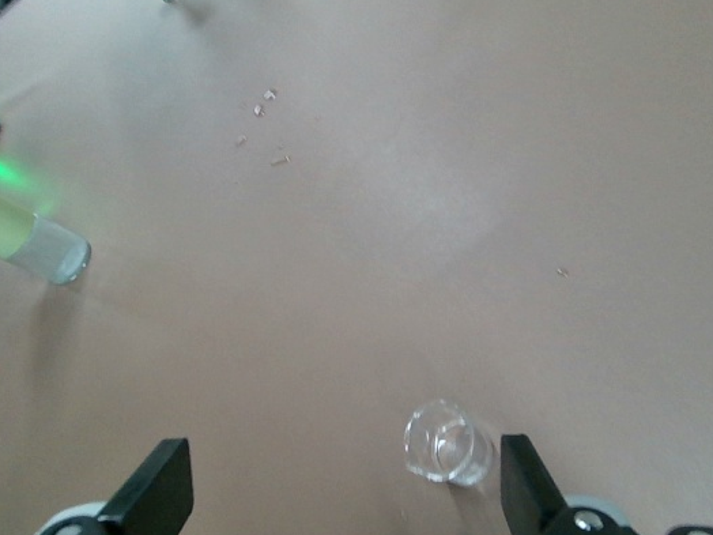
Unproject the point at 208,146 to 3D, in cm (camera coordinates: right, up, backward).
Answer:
(-20.4, 16.8, -73.6)

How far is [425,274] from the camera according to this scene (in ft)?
1.571

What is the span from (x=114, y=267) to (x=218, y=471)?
34.7 centimetres

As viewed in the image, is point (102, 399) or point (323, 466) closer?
point (323, 466)

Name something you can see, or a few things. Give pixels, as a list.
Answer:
- small clear glass cup (445, 441)

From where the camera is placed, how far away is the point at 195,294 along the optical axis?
613 millimetres

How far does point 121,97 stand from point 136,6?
29.9 cm

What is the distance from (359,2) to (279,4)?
167 millimetres

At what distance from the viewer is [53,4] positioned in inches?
53.76

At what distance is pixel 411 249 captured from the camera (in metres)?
0.498

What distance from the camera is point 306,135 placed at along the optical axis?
64.7cm

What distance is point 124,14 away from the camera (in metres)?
1.108

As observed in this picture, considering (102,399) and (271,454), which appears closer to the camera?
(271,454)

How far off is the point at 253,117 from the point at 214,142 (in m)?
0.067

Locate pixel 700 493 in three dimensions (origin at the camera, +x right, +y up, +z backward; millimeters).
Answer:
(212, -139, -316)

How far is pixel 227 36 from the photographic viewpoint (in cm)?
85.4

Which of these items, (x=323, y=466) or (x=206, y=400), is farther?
(x=206, y=400)

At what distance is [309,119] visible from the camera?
658 millimetres
